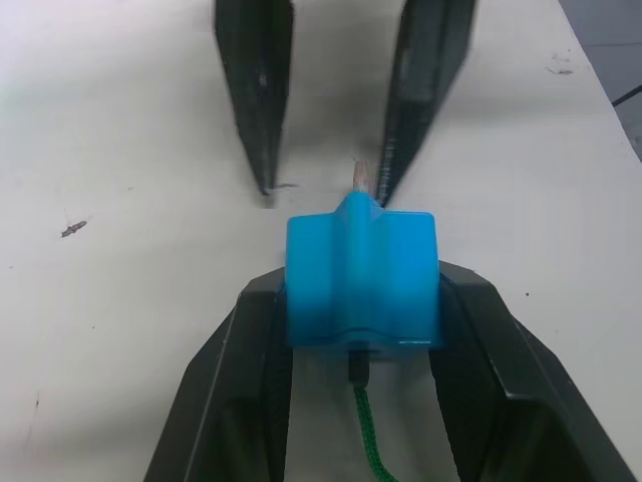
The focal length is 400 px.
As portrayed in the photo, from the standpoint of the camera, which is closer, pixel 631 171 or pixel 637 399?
pixel 637 399

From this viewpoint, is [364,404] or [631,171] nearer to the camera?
[364,404]

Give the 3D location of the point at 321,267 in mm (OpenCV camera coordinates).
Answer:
(0, 6, 80)

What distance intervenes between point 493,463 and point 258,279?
0.055 m

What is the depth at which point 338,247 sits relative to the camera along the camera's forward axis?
78 millimetres

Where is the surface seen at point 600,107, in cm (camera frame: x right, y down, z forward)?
(8.7, -4.1, 12.1)

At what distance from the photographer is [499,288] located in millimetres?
99

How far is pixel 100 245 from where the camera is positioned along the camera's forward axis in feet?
0.361

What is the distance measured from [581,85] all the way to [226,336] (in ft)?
0.435

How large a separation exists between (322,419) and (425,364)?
0.027 metres

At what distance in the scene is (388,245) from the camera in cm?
8.0

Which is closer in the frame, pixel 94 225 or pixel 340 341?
pixel 340 341

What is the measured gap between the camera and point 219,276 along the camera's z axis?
104mm

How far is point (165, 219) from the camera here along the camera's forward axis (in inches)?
4.41

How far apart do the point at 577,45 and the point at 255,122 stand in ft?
0.376

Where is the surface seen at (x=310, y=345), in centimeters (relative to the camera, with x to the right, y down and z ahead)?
(-0.2, 2.0, 7.5)

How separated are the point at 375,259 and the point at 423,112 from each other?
3.8 cm

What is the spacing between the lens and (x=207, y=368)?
65 mm

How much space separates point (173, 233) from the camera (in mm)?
110

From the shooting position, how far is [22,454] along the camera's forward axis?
0.090 metres

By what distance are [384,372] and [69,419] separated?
0.075 metres
